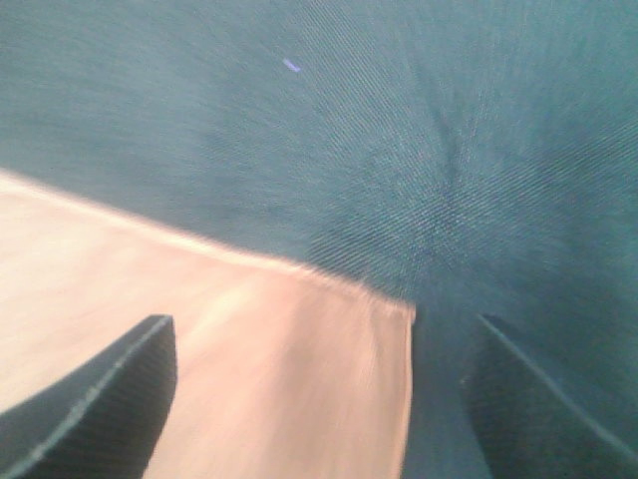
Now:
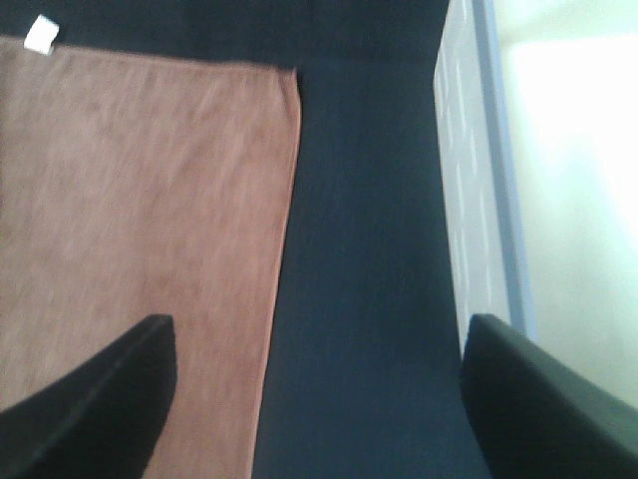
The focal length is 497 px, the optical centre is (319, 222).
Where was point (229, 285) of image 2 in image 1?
out of view
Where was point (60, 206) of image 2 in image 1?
out of view
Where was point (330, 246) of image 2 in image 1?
out of view
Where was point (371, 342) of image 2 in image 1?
out of view
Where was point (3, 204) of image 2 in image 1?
out of view
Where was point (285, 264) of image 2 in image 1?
out of view
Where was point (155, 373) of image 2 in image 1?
on the gripper
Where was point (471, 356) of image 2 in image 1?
on the gripper
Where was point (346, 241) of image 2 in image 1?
out of view
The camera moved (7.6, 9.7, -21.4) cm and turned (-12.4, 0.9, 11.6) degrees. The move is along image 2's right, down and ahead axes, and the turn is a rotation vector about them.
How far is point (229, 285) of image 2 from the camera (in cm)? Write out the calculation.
Match in image 1: out of view, so can't triangulate
Depth ~ 35.2 cm
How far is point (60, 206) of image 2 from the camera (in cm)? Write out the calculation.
Match in image 1: out of view, so can't triangulate
Depth ~ 36.8 cm
